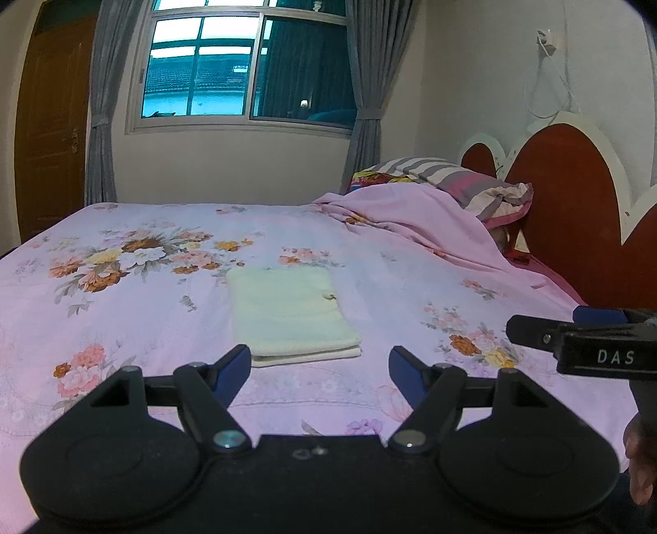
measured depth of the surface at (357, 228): 104.2cm.
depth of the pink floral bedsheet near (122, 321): 43.4cm.
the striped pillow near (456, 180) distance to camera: 99.3cm.
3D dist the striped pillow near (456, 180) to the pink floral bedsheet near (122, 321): 109.0cm.
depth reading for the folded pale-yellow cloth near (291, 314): 50.4cm.
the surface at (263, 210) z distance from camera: 124.3cm.
